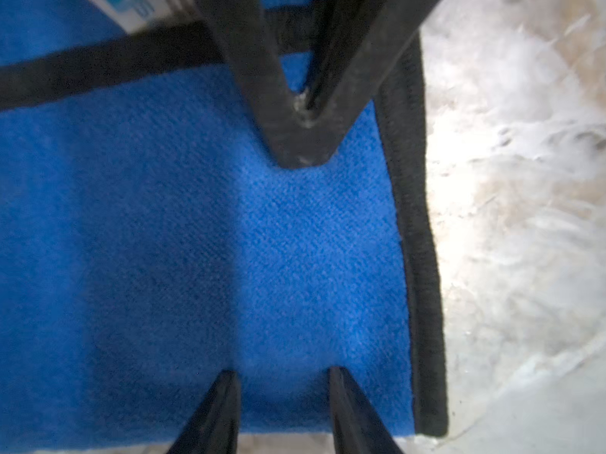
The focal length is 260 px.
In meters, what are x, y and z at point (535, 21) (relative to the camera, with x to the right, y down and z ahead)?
(0.068, -0.057, 0.082)

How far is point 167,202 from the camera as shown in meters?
0.08

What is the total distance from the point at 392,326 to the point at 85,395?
0.11 metres

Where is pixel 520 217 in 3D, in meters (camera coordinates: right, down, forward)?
(0.071, -0.003, 0.089)

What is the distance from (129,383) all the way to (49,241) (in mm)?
53

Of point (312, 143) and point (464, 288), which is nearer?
point (312, 143)

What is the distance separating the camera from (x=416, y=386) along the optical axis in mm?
92

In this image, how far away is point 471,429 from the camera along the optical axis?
0.327ft

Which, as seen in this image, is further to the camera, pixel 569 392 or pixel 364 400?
pixel 569 392

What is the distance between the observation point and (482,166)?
8.7 centimetres

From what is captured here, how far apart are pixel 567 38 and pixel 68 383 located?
0.626 feet

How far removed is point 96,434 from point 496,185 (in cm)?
16.0

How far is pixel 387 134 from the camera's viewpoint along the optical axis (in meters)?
0.08

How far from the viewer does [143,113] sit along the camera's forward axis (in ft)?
0.26

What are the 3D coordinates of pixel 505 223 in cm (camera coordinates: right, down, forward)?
(6.6, -0.1, 8.9)

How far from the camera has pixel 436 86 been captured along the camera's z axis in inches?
3.33

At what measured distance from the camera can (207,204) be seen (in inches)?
3.20

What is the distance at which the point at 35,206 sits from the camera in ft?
0.26

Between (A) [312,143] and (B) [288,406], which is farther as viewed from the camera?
(B) [288,406]

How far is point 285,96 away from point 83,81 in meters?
0.07

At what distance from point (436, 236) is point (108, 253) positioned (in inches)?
4.35
